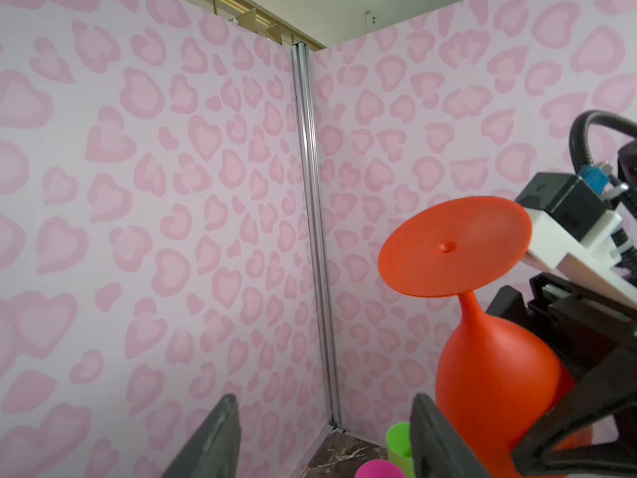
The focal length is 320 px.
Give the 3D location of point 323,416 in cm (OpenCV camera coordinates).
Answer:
(1.5, 45.8, 89.5)

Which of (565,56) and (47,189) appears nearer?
(47,189)

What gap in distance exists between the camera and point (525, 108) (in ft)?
1.971

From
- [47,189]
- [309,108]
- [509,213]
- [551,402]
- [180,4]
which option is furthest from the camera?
[309,108]

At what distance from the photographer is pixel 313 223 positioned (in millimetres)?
840

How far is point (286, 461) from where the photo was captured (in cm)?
75.9

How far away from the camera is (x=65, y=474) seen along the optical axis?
403 millimetres

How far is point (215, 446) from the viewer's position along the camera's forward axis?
76mm

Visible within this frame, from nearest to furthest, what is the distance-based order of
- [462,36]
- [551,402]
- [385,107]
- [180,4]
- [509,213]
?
[509,213]
[551,402]
[180,4]
[462,36]
[385,107]

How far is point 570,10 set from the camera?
0.544m

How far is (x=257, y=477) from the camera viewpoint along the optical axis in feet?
2.233

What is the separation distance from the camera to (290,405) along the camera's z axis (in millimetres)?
777

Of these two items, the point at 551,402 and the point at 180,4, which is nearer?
the point at 551,402

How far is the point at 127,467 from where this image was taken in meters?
0.464

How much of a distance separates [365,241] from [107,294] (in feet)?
1.815

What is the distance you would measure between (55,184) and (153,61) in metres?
0.236

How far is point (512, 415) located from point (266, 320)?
0.585 metres

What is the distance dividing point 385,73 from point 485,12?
21.5 cm

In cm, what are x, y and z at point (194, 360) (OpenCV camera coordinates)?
(-21.3, 19.6, 56.0)

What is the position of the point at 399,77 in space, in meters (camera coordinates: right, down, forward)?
(0.182, -0.340, 0.703)

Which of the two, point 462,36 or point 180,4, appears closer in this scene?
point 180,4

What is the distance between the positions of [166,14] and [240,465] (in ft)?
2.558

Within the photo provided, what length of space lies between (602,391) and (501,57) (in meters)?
0.636
